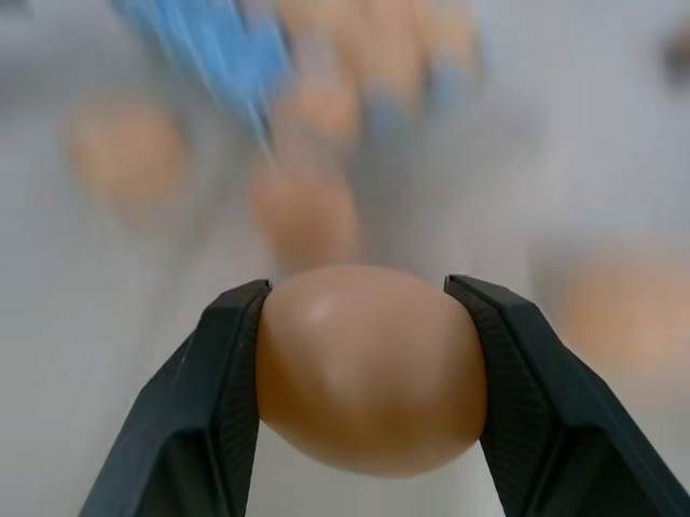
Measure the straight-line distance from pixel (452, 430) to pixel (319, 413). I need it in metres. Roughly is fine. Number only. 0.02
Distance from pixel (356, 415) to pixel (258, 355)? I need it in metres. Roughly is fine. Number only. 0.02
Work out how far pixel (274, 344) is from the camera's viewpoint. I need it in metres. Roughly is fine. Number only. 0.08
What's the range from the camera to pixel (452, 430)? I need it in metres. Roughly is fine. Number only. 0.07
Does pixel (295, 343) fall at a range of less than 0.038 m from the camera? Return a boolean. False
